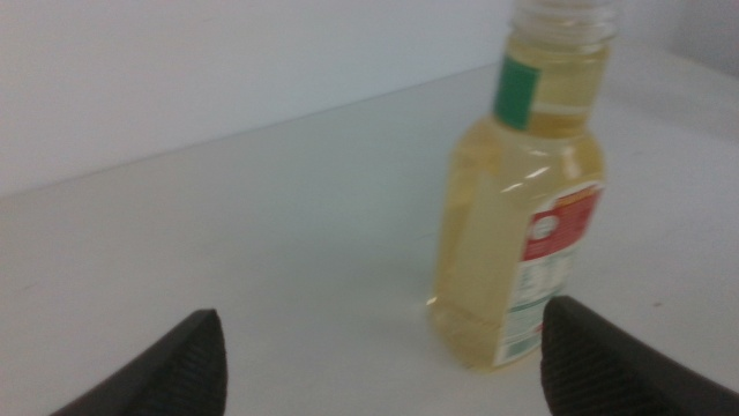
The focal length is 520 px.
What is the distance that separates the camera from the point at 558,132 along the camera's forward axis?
0.215 meters

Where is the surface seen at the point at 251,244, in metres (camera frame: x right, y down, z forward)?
(-0.090, 0.028, 0.400)

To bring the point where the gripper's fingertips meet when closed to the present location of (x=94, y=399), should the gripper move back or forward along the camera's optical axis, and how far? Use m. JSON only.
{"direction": "back", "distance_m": 0.039}

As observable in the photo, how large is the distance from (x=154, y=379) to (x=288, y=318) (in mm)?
258

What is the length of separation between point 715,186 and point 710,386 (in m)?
0.469

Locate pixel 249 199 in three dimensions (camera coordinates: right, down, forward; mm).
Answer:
(-101, -8, 445)

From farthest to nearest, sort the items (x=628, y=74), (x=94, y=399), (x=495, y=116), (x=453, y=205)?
1. (x=628, y=74)
2. (x=453, y=205)
3. (x=495, y=116)
4. (x=94, y=399)

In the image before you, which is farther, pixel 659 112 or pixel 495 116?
pixel 659 112

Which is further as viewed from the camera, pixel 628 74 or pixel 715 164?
pixel 628 74

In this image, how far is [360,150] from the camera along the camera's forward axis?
50.9cm

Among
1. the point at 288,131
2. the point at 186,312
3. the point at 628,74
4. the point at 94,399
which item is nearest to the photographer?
the point at 94,399

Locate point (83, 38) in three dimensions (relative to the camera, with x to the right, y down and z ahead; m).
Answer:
(-0.215, -0.128, 0.395)

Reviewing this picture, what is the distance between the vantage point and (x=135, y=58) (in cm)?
42.1

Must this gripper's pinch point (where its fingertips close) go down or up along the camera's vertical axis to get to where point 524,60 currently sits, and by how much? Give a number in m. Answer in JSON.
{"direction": "up", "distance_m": 0.089}

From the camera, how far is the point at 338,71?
0.533m

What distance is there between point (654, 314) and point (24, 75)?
0.474m

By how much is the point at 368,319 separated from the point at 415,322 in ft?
0.098

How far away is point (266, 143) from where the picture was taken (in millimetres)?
508

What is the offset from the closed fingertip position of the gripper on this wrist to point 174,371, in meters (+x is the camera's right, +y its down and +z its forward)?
(-0.038, -0.003, -0.028)

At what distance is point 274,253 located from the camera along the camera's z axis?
1.287 feet

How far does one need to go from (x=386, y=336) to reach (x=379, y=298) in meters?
0.034

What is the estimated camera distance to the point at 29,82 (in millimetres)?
392

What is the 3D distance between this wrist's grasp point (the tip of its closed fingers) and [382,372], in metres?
0.197

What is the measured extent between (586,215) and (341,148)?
30.8cm

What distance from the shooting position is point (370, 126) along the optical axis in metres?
0.546

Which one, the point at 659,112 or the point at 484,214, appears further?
the point at 659,112

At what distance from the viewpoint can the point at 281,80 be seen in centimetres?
50.3
